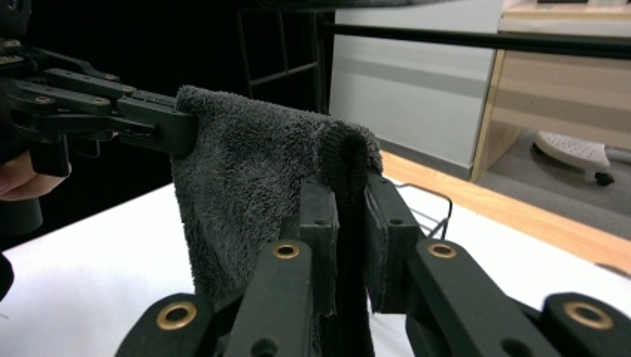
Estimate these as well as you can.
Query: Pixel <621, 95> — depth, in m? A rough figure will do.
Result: 1.1
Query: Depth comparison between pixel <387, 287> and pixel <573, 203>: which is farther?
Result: pixel <573, 203>
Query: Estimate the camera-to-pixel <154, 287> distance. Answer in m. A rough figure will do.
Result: 0.4
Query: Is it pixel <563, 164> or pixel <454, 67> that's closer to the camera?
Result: pixel <454, 67>
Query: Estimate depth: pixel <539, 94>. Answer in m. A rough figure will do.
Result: 1.2
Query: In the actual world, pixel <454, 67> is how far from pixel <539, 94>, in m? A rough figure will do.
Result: 0.3
